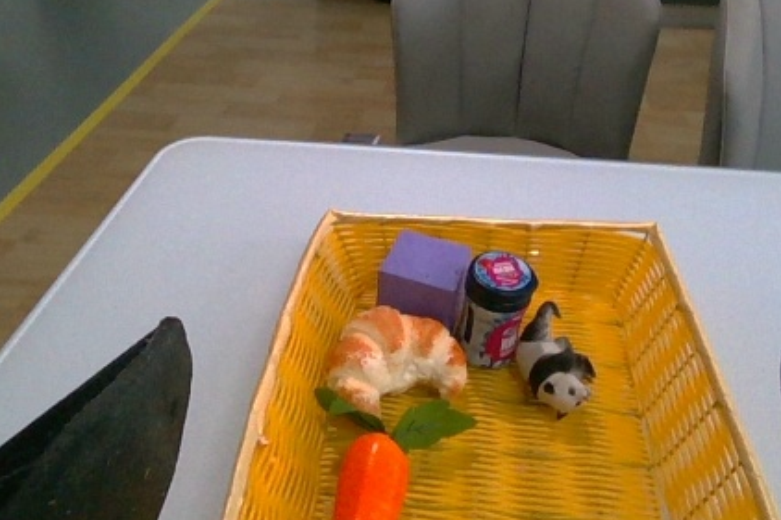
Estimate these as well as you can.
Operator: Where does the basket near 624,513 sit, left or right, with respect to the gripper?
Robot: right
Operator: Is the basket near 624,513 still farther away than 91 mm along the line the tool tip is pointing? (Y/N)
Robot: Y
